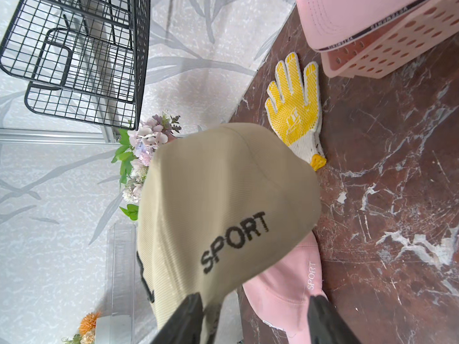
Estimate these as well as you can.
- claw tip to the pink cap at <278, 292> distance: 29.3 centimeters
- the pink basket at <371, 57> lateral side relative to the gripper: right
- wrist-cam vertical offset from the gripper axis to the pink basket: up: 9.3 centimeters
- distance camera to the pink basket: 23.2 centimeters
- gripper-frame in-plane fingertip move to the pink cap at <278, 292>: right: 4.0 centimeters, down: 22.8 centimeters
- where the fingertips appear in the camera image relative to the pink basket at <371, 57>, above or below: below
